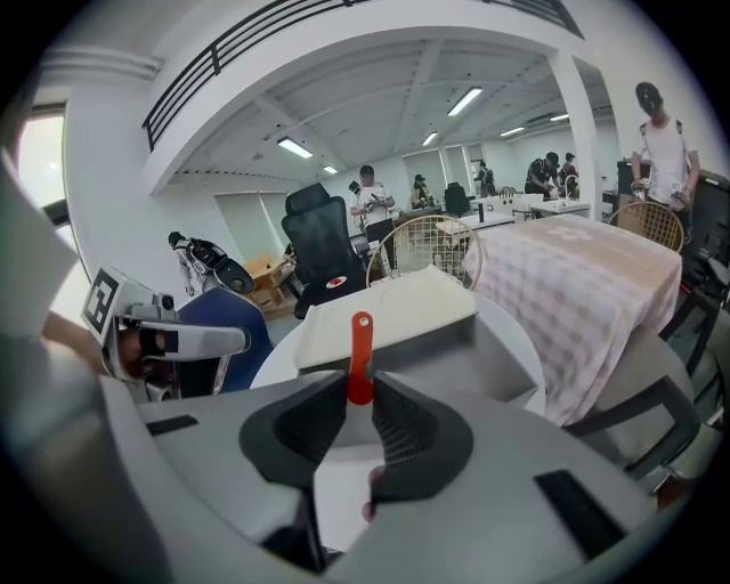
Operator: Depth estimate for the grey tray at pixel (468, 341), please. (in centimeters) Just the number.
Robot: 20.3
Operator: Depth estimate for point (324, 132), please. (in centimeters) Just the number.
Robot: 270.3
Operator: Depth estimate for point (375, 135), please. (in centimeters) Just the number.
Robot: 336.5
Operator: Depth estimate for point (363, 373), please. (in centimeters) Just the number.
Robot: 10.4
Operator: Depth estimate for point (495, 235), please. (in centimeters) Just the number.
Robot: 54.4
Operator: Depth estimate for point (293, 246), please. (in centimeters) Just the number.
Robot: 126.7
